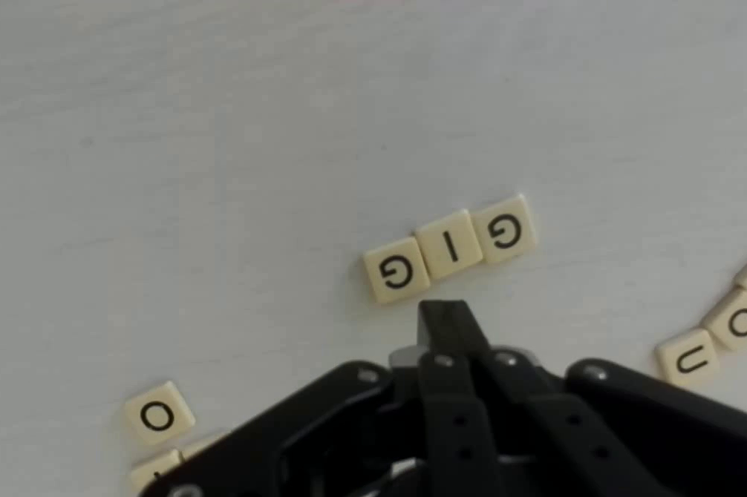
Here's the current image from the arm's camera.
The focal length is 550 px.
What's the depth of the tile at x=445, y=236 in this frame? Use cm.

18.1

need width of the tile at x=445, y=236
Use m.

0.019

